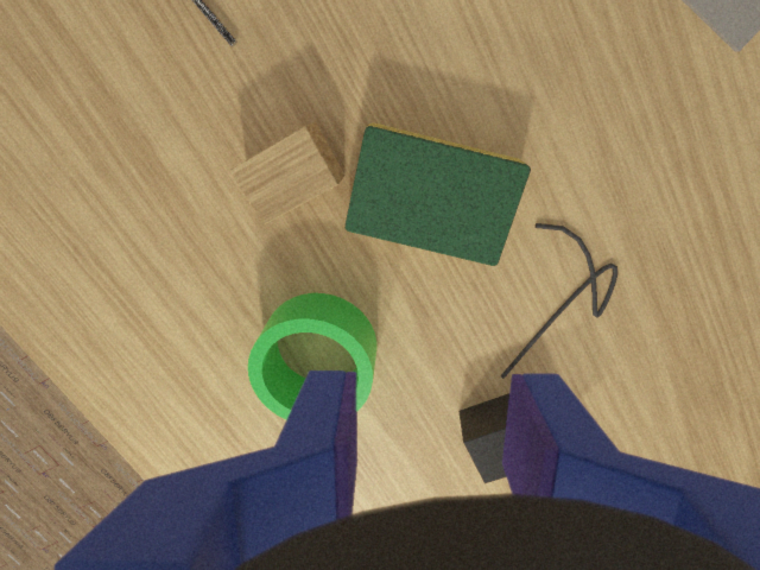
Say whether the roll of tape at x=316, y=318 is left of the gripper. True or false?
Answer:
True.
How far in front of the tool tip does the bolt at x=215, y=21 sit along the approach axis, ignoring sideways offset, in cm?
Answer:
About 27 centimetres.
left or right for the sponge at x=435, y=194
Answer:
Right.
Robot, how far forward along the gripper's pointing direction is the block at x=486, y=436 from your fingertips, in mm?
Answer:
About 243 millimetres.
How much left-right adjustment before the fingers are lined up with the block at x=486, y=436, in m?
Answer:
0.07 metres right.
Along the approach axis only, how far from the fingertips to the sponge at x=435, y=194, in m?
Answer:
About 0.24 metres.
